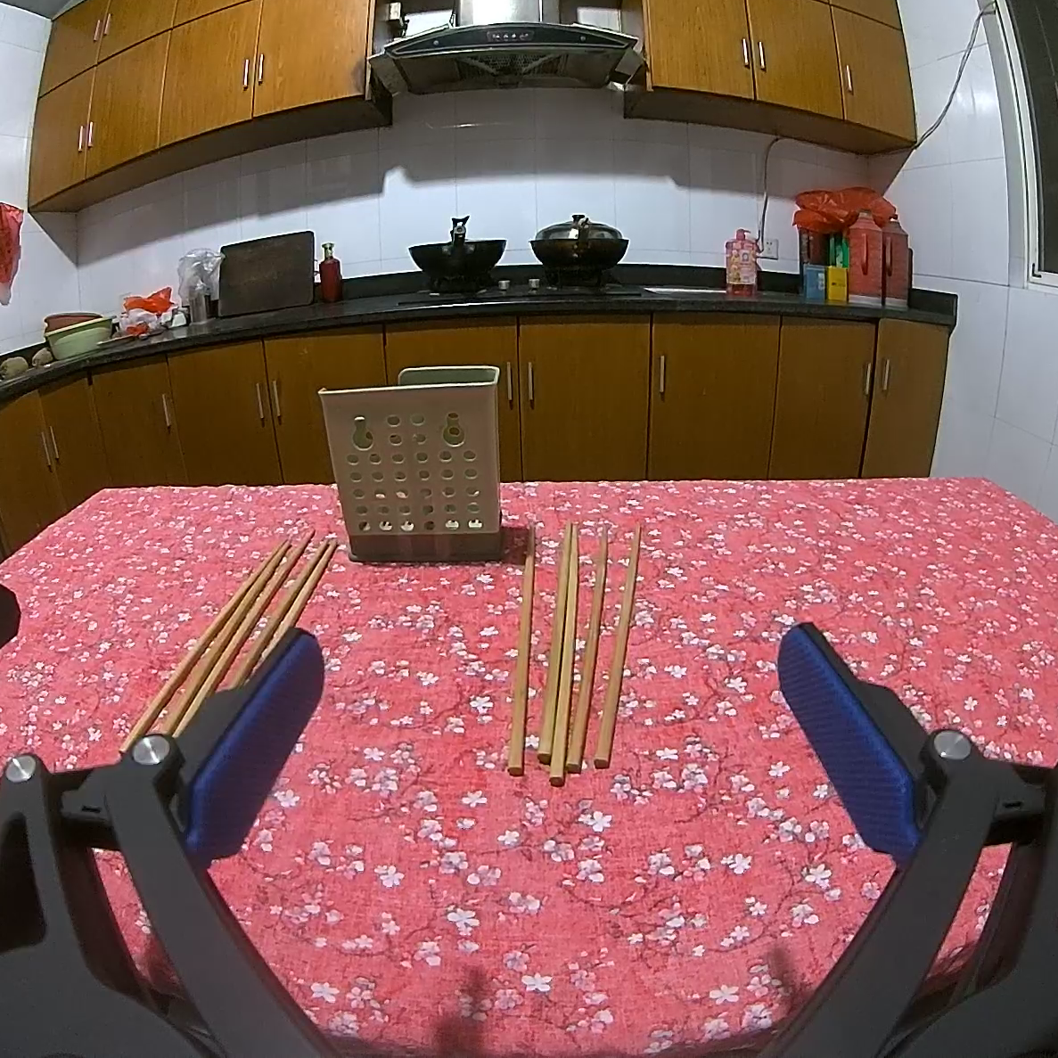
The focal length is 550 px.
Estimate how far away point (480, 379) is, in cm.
42.5
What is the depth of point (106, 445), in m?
1.462
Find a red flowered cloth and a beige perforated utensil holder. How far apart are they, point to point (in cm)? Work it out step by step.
Red flowered cloth: at (869, 578), depth ~ 39.1 cm
Beige perforated utensil holder: at (419, 466), depth ~ 40.2 cm
Offset in the image plane ~ 37.0 cm
Depth offset = 40.2 - 39.1 = 1.1 cm
Straight-line distance = sqrt(offset in the image plane**2 + depth offset**2) = sqrt(37.0**2 + 1.1**2) = 37.0 cm
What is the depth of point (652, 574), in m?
0.414
